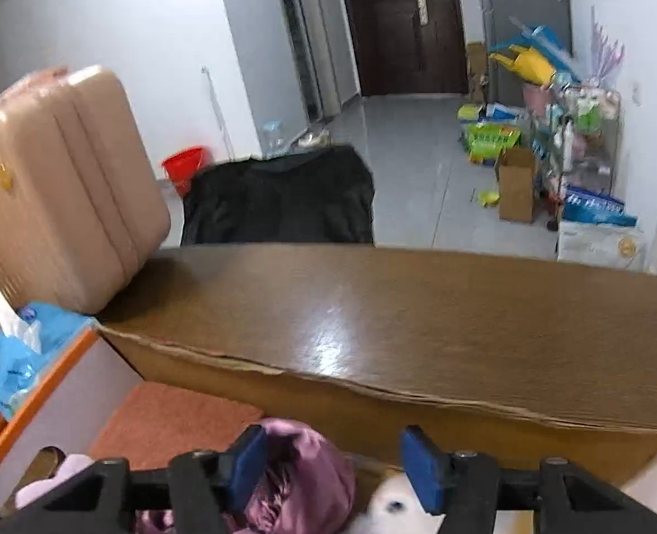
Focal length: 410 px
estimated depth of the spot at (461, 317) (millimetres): 290
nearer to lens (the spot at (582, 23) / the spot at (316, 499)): spot at (316, 499)
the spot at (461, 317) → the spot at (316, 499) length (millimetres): 197
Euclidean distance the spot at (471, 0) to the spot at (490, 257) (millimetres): 4169
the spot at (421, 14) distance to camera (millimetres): 3577
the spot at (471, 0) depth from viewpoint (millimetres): 3295
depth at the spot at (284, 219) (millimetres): 1039
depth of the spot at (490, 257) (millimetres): 344
